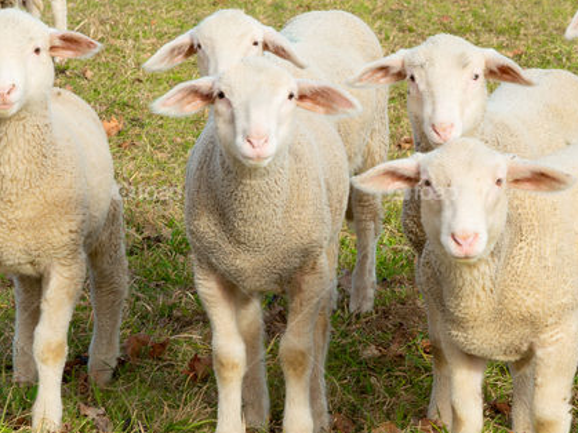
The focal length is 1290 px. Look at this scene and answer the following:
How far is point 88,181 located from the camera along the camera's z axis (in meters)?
4.95

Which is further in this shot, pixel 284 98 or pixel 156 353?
pixel 156 353

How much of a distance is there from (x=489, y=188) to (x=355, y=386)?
179 centimetres

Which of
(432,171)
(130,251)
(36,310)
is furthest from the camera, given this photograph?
(130,251)

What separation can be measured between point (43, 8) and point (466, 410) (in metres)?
7.34

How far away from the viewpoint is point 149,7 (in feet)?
36.2

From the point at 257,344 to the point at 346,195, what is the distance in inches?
26.1

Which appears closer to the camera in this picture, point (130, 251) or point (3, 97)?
point (3, 97)

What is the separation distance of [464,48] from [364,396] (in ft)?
4.94

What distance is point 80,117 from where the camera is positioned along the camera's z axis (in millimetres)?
5360

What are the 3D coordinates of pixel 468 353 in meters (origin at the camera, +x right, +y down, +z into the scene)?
(0.56, 0.43, 3.98)

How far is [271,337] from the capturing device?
18.5 feet

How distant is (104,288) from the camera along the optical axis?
5277 millimetres

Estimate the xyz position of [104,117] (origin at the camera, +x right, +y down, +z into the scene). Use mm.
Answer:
(-1184, -635, 8450)

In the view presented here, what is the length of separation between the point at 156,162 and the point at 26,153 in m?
2.91

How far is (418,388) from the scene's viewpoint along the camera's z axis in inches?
203

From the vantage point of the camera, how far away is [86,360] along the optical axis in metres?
5.59

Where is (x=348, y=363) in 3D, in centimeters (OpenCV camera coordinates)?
(25, 61, 539)

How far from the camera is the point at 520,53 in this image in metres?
9.81

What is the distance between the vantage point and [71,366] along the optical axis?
5.51 m

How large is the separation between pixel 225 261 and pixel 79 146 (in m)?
0.95

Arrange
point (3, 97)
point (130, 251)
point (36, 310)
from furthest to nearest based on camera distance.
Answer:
point (130, 251)
point (36, 310)
point (3, 97)

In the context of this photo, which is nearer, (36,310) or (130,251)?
(36,310)
